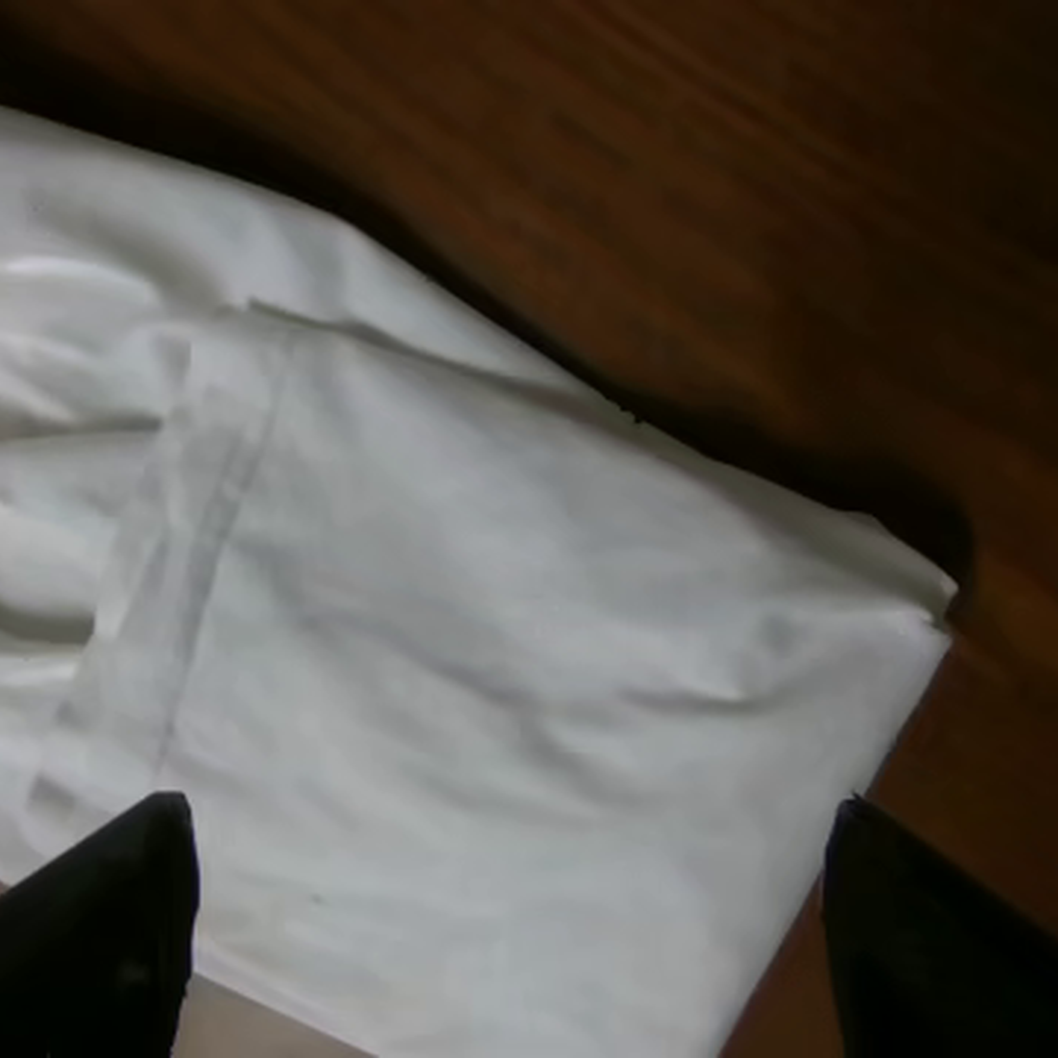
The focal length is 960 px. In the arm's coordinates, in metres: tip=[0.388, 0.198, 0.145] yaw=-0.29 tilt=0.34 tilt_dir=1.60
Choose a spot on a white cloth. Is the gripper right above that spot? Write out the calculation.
White cloth: pixel (98, 509)
Going straight down, the gripper lands at: (579, 597)
Offset right in the picture ≈ -0.130 m
Offset up in the picture ≈ 0.021 m
Picture right, in the arm's axes = (cos(yaw), sin(yaw)) = (cos(-0.29), sin(-0.29)) = (0.958, -0.286)
Picture up, in the arm's axes = (-sin(yaw), cos(yaw)) = (0.286, 0.958)
Move = offset right × picture right + offset up × picture up = -0.130 × (0.958, -0.286) + 0.021 × (0.286, 0.958) = (-0.119, 0.057) m
Target = tip + move = (0.388, 0.198) + (-0.119, 0.057) = (0.269, 0.255) m
Length of the move = √((-0.119)² + 0.057²) = 0.132 m
Lined up (within 0.02 m)? 0.132 ≥ 0.02, so no
